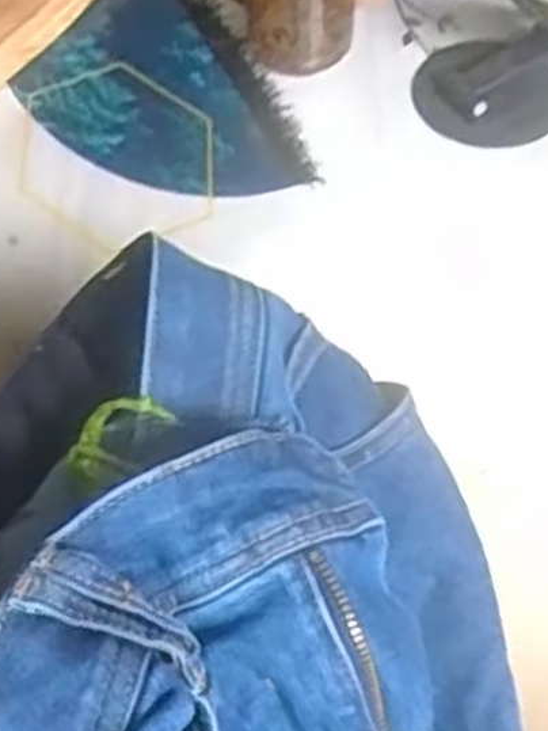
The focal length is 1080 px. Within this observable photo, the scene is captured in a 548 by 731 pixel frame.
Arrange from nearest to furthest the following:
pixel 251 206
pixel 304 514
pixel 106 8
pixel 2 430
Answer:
pixel 304 514, pixel 2 430, pixel 251 206, pixel 106 8

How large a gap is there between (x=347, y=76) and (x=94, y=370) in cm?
36.7

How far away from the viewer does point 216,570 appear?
12.55 inches

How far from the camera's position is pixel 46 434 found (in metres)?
0.404

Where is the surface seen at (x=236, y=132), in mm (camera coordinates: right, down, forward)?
(-24, -147, 694)

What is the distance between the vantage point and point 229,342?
383 mm

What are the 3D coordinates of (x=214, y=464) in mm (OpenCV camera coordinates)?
(-18, 31, 329)

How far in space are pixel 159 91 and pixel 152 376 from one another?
38.2 cm

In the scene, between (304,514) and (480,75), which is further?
(480,75)

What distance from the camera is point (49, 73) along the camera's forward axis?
72.4 centimetres

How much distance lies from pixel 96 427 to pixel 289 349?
0.249 feet

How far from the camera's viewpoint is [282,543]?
0.319 metres

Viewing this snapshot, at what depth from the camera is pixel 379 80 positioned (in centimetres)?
70.6

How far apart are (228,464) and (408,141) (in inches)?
15.37

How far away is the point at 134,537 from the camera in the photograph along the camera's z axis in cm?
32.4

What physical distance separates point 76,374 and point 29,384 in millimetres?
20

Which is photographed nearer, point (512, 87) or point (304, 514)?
point (304, 514)

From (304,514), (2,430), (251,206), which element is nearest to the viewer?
(304,514)

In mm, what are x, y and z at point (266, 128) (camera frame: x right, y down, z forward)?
(-5, -148, 690)

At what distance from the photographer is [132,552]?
0.325m

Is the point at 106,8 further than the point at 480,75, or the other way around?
the point at 106,8

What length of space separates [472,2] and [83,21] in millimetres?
264

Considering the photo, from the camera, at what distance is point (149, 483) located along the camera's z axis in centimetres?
32.6
